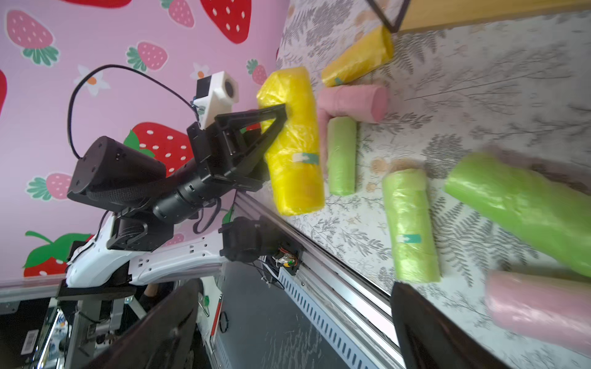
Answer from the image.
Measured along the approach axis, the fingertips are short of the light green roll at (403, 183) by 0.192m.
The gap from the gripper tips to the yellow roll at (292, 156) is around 0.127m.
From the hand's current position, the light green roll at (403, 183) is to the right.
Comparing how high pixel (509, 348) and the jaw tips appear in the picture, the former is lower.
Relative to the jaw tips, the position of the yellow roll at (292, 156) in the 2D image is higher.
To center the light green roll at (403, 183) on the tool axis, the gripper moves 0.152m to the right and 0.042m down.
